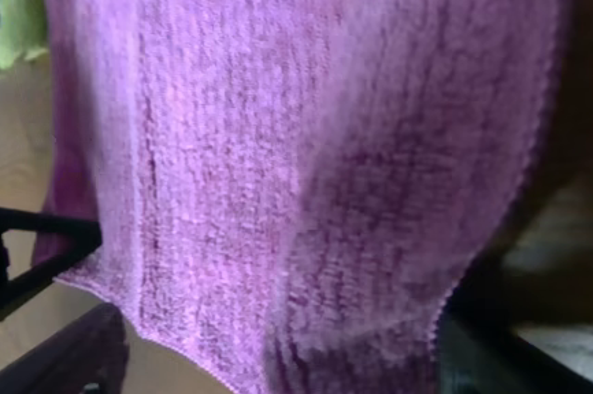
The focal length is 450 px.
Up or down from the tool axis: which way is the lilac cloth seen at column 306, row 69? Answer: up
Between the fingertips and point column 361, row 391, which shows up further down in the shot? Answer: point column 361, row 391
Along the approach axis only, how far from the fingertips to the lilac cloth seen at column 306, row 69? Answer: around 5.4 cm
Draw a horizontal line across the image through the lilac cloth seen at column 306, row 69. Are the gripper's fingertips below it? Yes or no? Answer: yes
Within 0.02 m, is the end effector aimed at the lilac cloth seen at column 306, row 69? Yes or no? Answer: no
